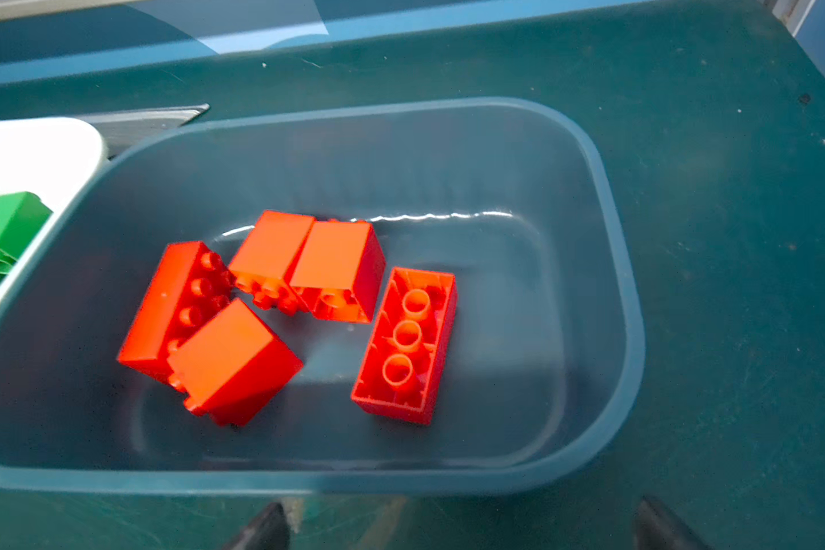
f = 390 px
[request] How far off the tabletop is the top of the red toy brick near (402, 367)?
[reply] 2.5 cm.
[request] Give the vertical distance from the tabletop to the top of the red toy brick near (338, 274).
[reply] 3.4 cm.
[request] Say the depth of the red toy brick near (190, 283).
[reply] 19.2 cm.
